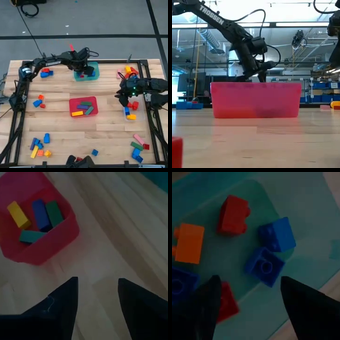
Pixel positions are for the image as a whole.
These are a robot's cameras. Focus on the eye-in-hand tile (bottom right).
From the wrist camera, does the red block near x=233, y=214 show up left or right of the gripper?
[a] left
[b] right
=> [a] left
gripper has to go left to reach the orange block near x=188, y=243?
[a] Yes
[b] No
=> [a] Yes
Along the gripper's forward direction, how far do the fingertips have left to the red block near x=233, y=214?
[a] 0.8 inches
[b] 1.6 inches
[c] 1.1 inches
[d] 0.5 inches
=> [b] 1.6 inches
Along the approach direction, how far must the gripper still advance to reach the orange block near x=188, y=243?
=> 0.9 inches
